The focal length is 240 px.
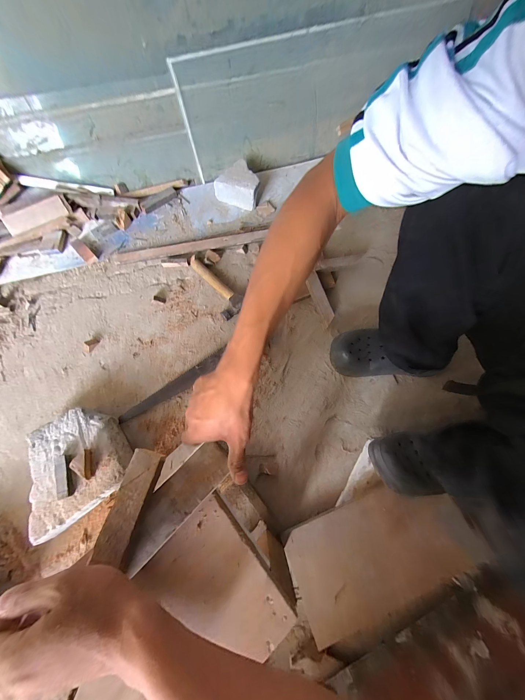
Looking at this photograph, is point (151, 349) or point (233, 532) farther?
point (151, 349)

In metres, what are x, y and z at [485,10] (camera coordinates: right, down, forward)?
(0.820, -1.251, 0.872)

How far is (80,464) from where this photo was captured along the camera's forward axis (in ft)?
1.501

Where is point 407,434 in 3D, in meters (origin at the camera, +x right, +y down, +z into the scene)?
(0.297, 0.172, 0.483)

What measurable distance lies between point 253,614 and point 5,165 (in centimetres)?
120.9

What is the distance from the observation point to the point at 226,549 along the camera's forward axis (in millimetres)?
304

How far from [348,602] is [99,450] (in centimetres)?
54.2

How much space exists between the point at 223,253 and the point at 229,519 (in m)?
0.693

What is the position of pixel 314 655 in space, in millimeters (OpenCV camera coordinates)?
(91, 531, 411)

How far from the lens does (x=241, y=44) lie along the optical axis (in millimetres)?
720

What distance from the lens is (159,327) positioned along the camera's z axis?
65.1 cm

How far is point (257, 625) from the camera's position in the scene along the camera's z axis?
279mm

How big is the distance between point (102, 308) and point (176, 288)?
215 mm

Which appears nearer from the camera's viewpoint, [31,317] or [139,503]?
[139,503]

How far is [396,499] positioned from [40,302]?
3.394 ft

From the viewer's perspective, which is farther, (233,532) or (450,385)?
(450,385)

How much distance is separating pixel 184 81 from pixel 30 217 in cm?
60.8

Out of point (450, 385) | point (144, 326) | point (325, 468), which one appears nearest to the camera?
point (450, 385)

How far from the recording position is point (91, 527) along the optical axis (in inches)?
19.46

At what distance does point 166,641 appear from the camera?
18.7 cm

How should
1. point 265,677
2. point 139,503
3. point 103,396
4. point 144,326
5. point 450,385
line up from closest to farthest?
point 265,677 → point 139,503 → point 450,385 → point 103,396 → point 144,326

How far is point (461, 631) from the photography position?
0.393m

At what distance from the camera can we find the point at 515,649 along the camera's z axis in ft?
1.183
